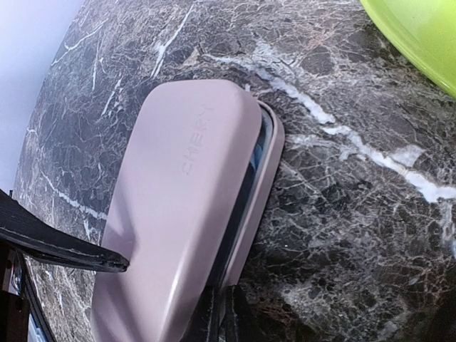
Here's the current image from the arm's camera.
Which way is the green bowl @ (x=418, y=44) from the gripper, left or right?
Going by the photo, right.

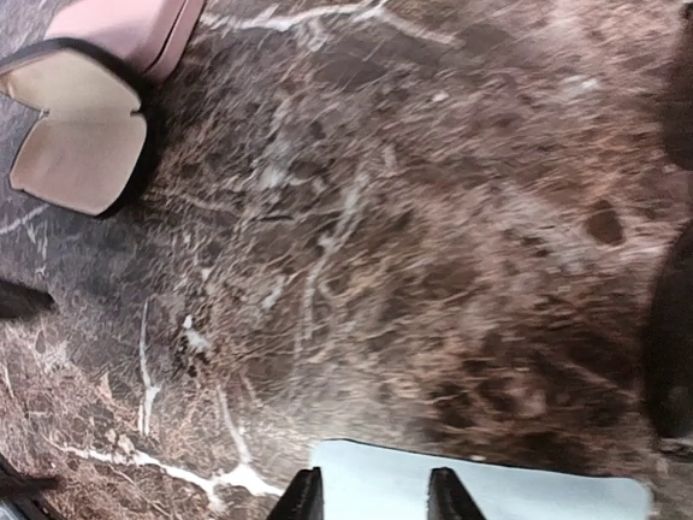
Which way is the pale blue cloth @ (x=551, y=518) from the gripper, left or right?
Going by the photo, right.

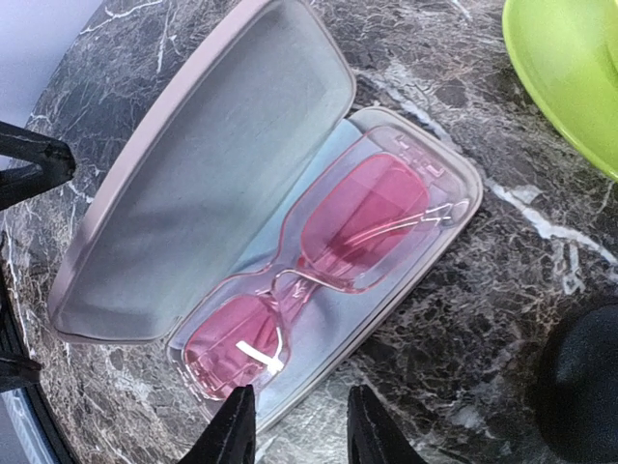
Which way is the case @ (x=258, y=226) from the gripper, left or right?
Going by the photo, left.

